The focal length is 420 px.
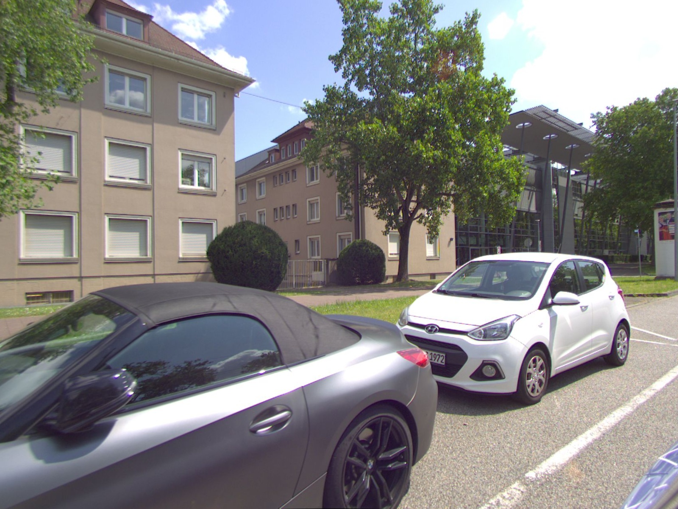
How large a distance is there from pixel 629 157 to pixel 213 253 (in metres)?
42.8

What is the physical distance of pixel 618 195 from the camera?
43.9 meters

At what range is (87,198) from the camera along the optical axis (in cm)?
1959

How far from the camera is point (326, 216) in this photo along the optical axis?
32808mm

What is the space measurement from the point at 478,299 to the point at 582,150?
240 ft

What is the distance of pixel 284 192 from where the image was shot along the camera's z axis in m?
37.2

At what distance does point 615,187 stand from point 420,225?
24424 millimetres

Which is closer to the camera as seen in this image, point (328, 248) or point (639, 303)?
point (639, 303)

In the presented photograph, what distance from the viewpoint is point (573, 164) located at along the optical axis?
247ft

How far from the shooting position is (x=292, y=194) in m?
36.3

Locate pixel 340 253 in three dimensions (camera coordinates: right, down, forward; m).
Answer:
(0.13, -0.10, 26.80)

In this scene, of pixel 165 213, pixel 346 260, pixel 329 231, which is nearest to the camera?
pixel 165 213

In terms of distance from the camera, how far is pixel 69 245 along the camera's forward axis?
19.3 metres

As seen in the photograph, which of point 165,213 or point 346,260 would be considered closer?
point 165,213

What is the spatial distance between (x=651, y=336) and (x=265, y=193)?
35.1m

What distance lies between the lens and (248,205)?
42.0 m

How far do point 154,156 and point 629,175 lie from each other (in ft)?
158

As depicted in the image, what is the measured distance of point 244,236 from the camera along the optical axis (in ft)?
65.4

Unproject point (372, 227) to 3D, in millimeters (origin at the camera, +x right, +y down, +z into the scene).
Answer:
(2392, -1847, 29965)

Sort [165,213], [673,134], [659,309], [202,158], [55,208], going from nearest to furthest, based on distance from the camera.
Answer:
[659,309], [55,208], [165,213], [202,158], [673,134]

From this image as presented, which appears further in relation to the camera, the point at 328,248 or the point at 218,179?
the point at 328,248

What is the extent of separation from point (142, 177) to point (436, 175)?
14.7 metres

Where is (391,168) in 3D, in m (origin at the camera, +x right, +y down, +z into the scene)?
(2.53, -3.98, 20.18)
